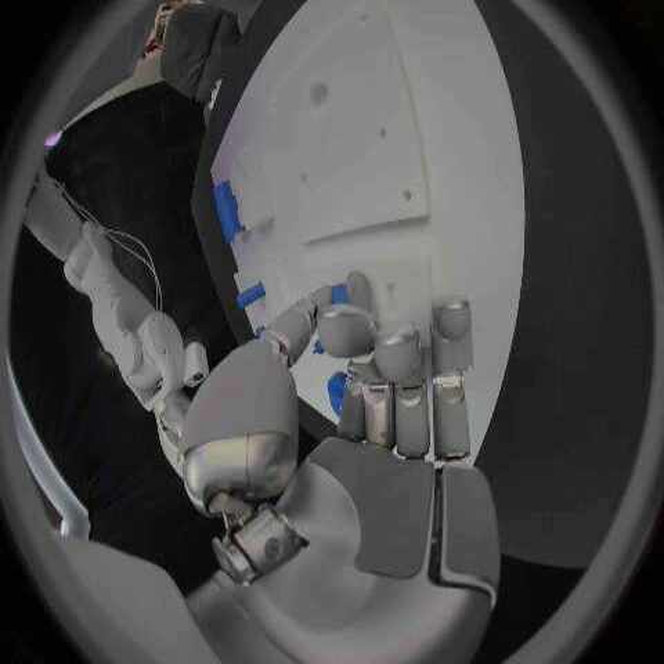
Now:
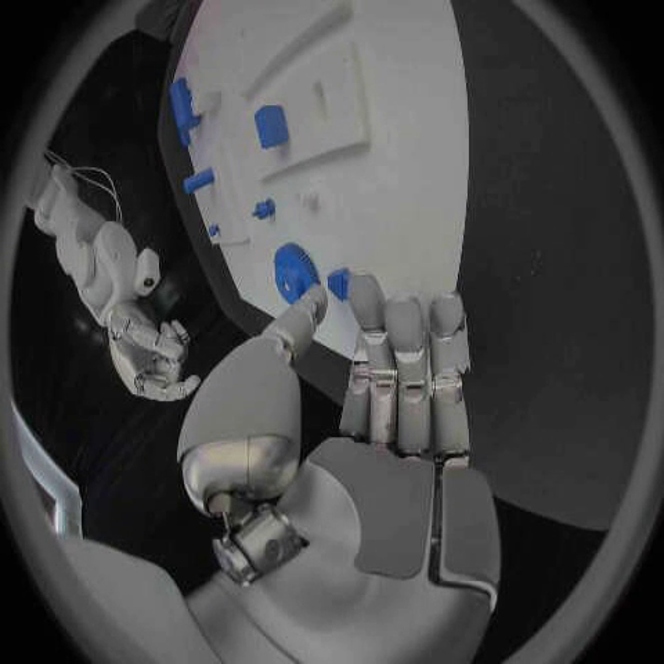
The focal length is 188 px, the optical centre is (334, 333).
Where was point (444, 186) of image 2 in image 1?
[485, 379]
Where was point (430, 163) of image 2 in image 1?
[477, 363]
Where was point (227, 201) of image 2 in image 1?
[278, 316]
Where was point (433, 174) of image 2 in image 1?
[478, 371]
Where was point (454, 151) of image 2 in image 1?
[496, 358]
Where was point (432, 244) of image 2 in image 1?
[469, 410]
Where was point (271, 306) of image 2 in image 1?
[315, 403]
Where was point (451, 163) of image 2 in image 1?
[493, 366]
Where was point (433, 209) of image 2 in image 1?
[474, 391]
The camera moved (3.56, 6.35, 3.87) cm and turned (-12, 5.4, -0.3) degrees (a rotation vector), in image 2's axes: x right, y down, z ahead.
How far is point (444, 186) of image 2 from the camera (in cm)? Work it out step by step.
In image 1: (485, 379)
Lens distortion: too large to triangulate
Estimated depth ≈ 7.5 cm
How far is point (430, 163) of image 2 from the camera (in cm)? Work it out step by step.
In image 1: (477, 363)
Lens distortion: too large to triangulate
Estimated depth ≈ 7.3 cm
